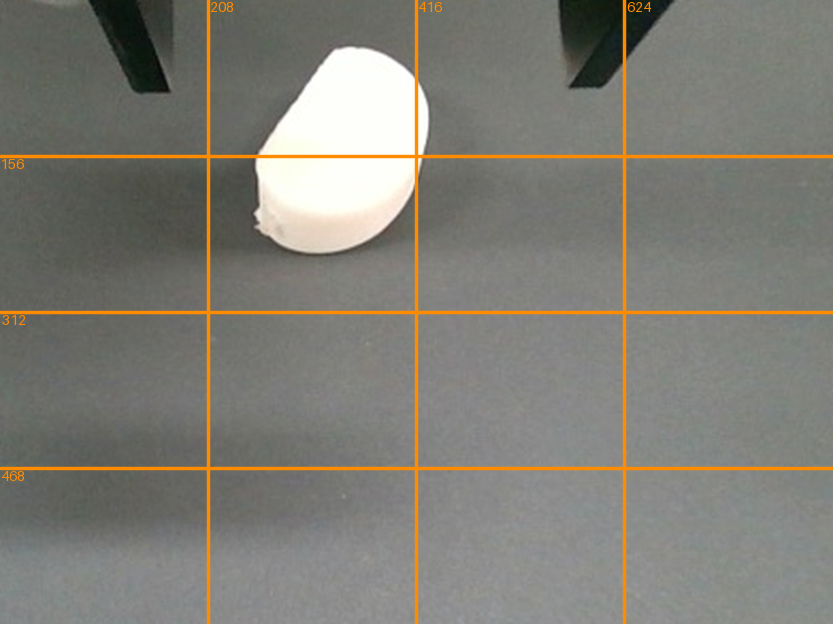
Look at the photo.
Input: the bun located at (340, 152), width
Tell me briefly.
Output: Best guess: 4.7 cm.
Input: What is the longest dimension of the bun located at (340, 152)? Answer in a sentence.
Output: I make the bun located at (340, 152) about 6.7 cm.
